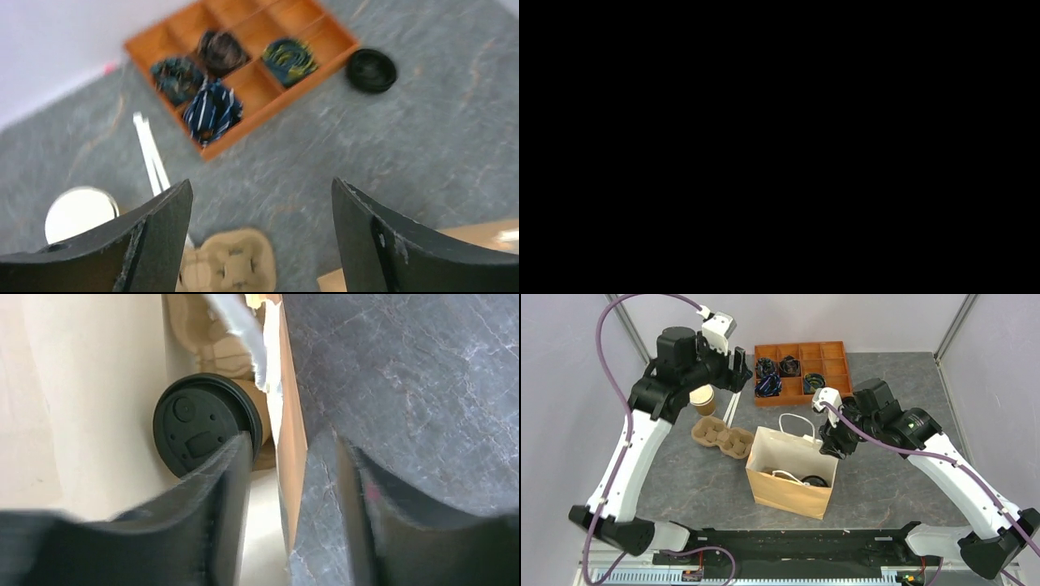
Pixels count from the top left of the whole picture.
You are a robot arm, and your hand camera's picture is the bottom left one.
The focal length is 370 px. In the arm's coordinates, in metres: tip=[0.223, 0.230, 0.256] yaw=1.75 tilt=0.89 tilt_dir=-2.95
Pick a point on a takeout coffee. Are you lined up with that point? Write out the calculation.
Takeout coffee: at (206, 423)
Going straight down, the gripper lands at: (299, 419)
Offset right in the picture: about -0.066 m
Offset up in the picture: about 0.004 m
Picture right, in the arm's axes = (cos(yaw), sin(yaw)) = (cos(1.75), sin(1.75)) = (-0.178, 0.984)
Picture up, in the arm's axes = (-sin(yaw), cos(yaw)) = (-0.984, -0.178)
Move = offset right * picture right + offset up * picture up = -0.066 * (-0.178, 0.984) + 0.004 * (-0.984, -0.178) = (0.008, -0.066) m
Target = tip + move = (0.223, 0.230) + (0.008, -0.066) = (0.231, 0.164) m
Length of the move = sqrt(0.008^2 + (-0.066)^2) = 0.066 m
Lined up (within 0.02 m)? 0.066 >= 0.02, so no
